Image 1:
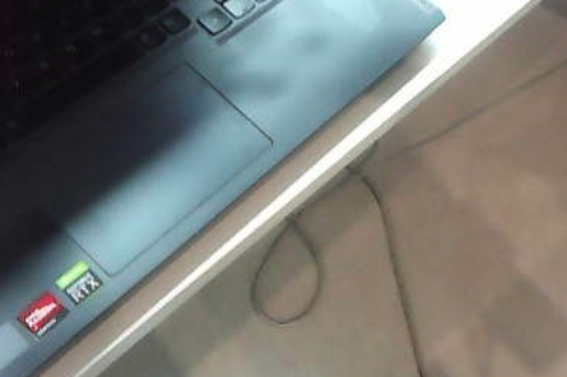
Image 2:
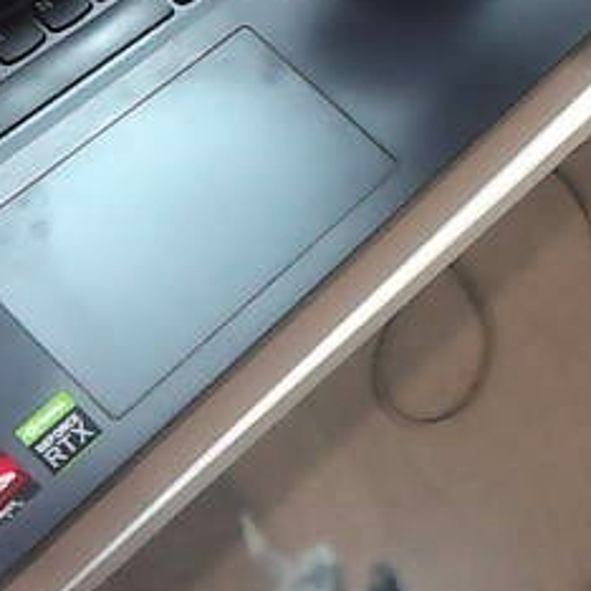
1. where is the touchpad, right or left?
left
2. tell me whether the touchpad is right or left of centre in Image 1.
left
